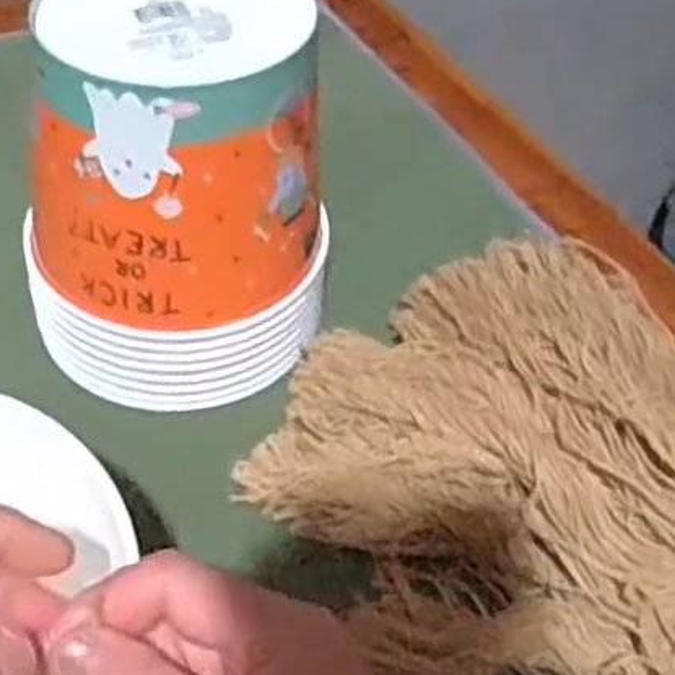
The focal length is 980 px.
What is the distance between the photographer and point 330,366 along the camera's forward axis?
1.658 ft

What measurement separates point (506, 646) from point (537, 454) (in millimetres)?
80

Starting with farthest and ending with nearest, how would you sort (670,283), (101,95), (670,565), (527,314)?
1. (670,283)
2. (527,314)
3. (670,565)
4. (101,95)

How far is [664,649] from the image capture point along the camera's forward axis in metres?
0.433

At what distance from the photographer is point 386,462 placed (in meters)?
0.461

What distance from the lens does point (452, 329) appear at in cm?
52.2

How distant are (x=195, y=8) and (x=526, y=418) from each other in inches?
9.47

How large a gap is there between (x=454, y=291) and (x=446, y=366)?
61mm

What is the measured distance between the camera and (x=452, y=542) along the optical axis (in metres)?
0.458

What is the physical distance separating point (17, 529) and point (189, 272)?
202 mm

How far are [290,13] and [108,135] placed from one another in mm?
105

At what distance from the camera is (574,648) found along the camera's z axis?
44.1 centimetres

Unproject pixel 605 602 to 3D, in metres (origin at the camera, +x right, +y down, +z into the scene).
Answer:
(0.107, 0.107, 0.442)

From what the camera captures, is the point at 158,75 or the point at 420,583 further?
the point at 420,583

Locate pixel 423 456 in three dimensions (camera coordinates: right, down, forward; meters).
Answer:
(0.037, 0.052, 0.462)

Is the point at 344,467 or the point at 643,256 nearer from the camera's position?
the point at 344,467

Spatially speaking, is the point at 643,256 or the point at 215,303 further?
the point at 643,256

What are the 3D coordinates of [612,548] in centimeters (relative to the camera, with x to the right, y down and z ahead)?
(11.1, 8.5, 44.3)

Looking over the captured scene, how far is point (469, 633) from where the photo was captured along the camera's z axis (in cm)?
43.2

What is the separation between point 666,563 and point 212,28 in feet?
0.974

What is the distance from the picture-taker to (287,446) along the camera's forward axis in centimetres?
47.8

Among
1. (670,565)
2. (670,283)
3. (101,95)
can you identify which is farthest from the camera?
(670,283)

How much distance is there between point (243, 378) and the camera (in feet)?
1.719
